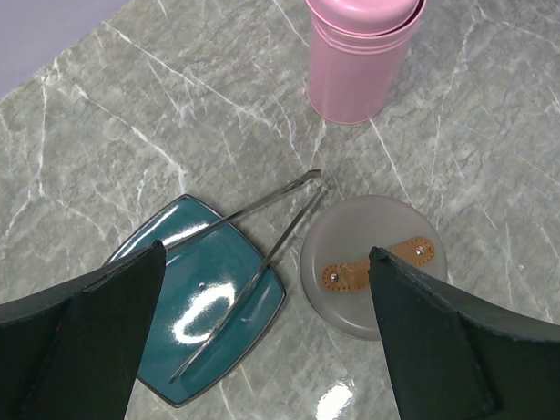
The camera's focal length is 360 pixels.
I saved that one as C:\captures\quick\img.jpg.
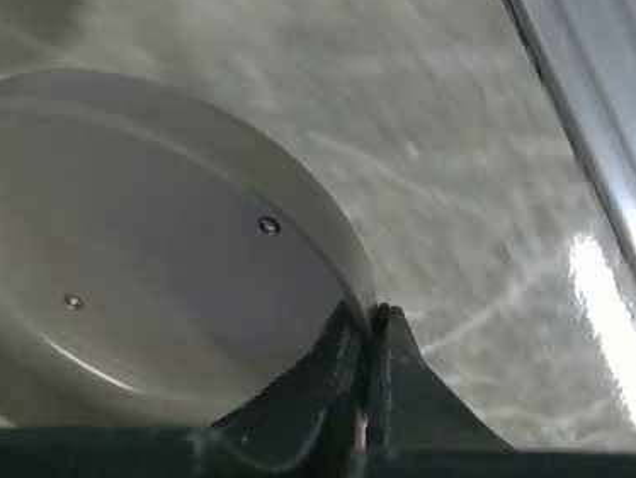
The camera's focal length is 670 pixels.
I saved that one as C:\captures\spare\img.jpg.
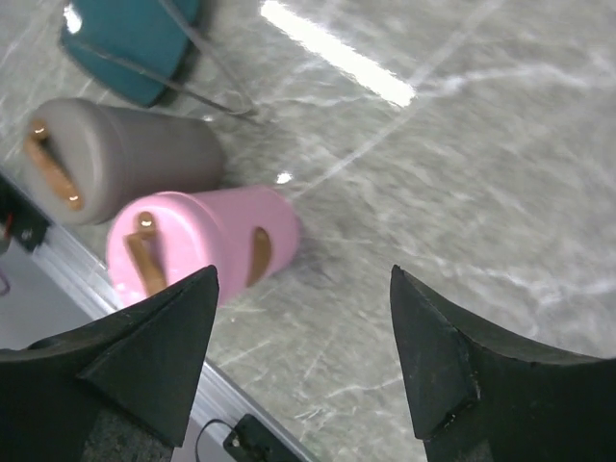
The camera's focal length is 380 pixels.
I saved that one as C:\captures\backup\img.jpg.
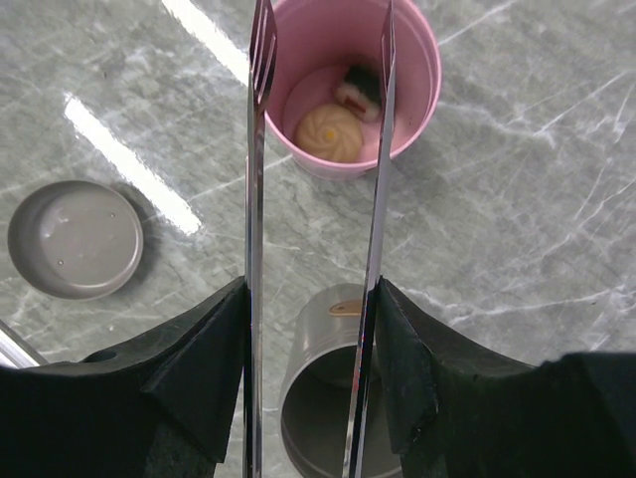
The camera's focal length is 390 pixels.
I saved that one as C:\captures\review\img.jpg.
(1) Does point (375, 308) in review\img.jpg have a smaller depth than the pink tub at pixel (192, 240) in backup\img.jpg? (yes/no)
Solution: Yes
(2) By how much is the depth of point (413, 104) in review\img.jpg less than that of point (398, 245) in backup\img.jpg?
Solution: 0.13 m
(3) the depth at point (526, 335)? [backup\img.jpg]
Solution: 0.36 m
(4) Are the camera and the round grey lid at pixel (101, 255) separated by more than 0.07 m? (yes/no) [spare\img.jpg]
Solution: Yes
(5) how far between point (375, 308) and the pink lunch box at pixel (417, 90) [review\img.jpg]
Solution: 0.17 m
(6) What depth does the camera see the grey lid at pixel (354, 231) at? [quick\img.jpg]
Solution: 0.26 m
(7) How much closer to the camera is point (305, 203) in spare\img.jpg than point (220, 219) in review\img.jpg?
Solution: 0.26 m
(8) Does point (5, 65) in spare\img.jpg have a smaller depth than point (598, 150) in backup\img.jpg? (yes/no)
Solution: No
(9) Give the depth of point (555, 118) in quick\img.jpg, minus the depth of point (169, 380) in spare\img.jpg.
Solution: 0.27 m
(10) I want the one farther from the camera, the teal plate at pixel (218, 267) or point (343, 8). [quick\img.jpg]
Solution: The teal plate at pixel (218, 267)
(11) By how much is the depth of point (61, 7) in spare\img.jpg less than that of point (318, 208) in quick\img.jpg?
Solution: 0.07 m
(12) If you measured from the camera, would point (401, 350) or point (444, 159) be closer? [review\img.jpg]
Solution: Point (401, 350)
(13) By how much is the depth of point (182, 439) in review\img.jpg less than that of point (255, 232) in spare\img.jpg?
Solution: 0.06 m
